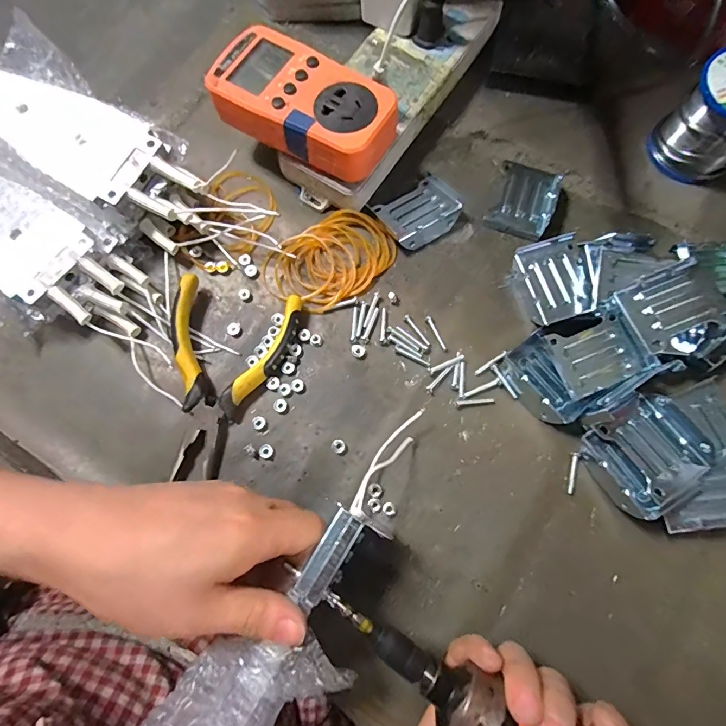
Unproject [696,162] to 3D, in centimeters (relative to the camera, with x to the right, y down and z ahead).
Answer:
(26.2, -15.8, 33.3)

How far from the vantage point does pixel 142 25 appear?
38.3 centimetres

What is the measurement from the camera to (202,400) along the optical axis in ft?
0.932

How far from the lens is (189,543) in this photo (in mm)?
183

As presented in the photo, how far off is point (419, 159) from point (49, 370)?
12.76 inches

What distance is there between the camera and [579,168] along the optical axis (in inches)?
13.66

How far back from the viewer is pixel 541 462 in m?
0.284

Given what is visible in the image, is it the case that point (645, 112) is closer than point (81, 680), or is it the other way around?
point (81, 680)

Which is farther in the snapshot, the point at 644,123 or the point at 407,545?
the point at 644,123

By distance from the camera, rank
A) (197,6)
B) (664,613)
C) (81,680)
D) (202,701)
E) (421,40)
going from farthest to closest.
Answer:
1. (197,6)
2. (421,40)
3. (664,613)
4. (81,680)
5. (202,701)

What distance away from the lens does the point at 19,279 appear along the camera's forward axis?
0.276 m

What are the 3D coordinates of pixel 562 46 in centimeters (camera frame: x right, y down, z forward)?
(16.7, -26.6, 35.5)

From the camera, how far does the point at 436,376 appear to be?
298 mm

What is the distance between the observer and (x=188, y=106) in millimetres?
362

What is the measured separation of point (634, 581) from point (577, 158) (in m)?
0.318

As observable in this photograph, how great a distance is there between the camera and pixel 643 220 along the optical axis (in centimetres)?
33.4

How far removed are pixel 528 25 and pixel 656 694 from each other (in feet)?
1.634

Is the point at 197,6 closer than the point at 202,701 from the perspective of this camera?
No

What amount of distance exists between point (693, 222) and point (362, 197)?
262mm

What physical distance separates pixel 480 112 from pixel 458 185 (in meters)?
0.076

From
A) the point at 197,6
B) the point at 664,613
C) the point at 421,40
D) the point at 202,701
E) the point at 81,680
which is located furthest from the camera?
the point at 197,6

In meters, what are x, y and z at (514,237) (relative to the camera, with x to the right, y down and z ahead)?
(0.117, -0.097, 0.328)

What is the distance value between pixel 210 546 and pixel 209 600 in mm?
25
